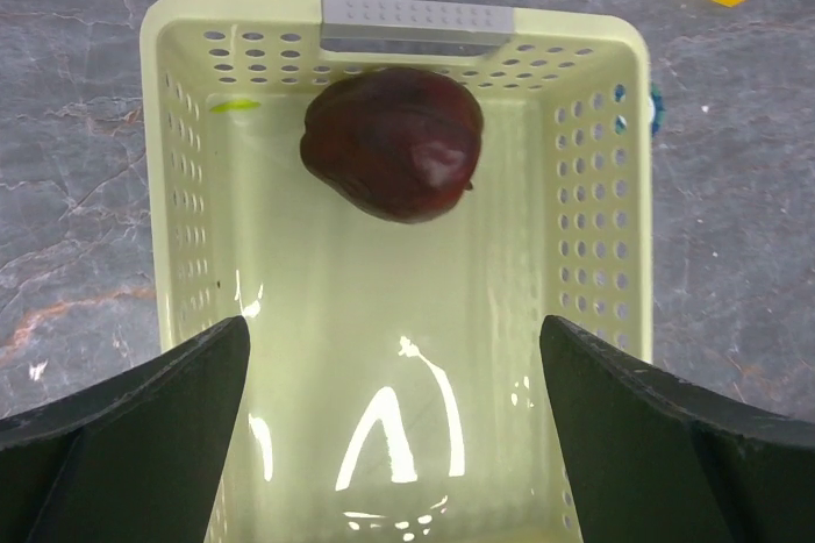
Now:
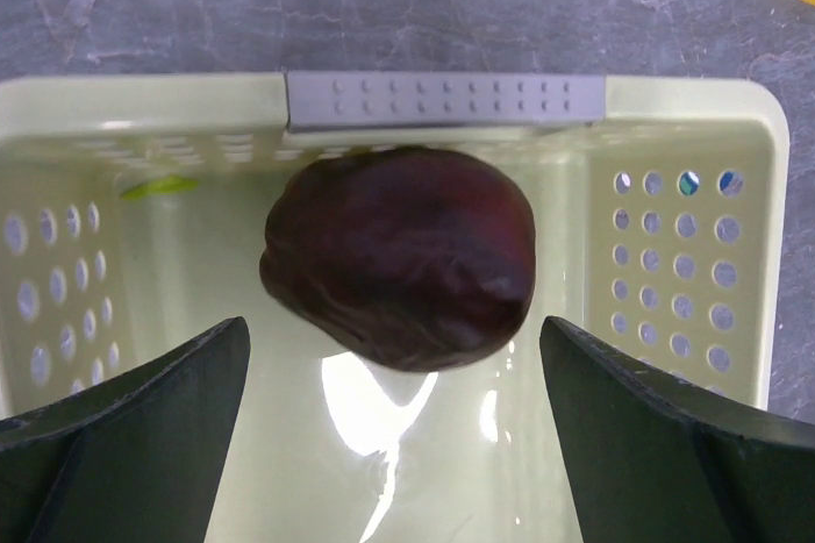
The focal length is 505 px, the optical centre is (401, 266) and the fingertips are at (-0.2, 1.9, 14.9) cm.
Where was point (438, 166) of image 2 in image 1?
[417, 74]
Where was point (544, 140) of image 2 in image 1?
[493, 68]
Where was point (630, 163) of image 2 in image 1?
[563, 99]
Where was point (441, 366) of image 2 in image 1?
[418, 206]
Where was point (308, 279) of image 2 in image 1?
[332, 145]
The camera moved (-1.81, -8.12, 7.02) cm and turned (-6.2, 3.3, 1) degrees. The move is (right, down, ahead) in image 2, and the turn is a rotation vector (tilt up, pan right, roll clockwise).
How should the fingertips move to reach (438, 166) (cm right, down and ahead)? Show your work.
In image 1: (417, 74)
Lens distortion: small
With the camera's turn undone = (417, 74) rotated by (6.2, -3.3, -1) degrees = (384, 8)
Disparity in y = 8 - 166 = -158 px
Pixels from centre = 8 - 266 = -258 px
Depth = (focal length × move down - pixels from centre × move ahead) / disparity = (505 × (-8.12) - (-258) × 7.02) / (-158) = (-4100.6 - (-1811.16)) / (-158) = -2289.44 / (-158) = 14.5 cm
Right of the camera = (x - centre x) × depth / focal length = (438 - 401) × 14.5 / 505 = 1.1 cm
Down from the camera = (y - centre y) × depth / focal length = (166 - 266) × 14.5 / 505 = -2.9 cm
Offset = (right, down, depth) - fingertips = (1.1, -2.9, 14.5) - (-0.2, 1.9, 14.9) = (1.3, -4.8, -0.4) cm
If I closed now, would that point be between the fingertips? no
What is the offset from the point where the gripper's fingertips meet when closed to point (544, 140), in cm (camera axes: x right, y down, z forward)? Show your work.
In image 1: (493, 68)
Lens distortion: small
With the camera's turn undone = (493, 68) rotated by (6.2, -3.3, -1) degrees = (463, 3)
Disparity in y = 3 - 140 = -137 px
Pixels from centre = 3 - 266 = -263 px
Depth = (focal length × move down - pixels from centre × move ahead) / disparity = (505 × (-8.12) - (-263) × 7.02) / (-137) = (-4100.6 - (-1846.26)) / (-137) = -2254.34 / (-137) = 16.5 cm
Right of the camera = (x - centre x) × depth / focal length = (544 - 401) × 16.5 / 505 = 4.7 cm
Down from the camera = (y - centre y) × depth / focal length = (140 - 266) × 16.5 / 505 = -4.1 cm
Offset = (right, down, depth) - fingertips = (4.7, -4.1, 16.5) - (-0.2, 1.9, 14.9) = (4.9, -6.0, 1.6) cm
If I closed now, would that point be between the fingertips? no
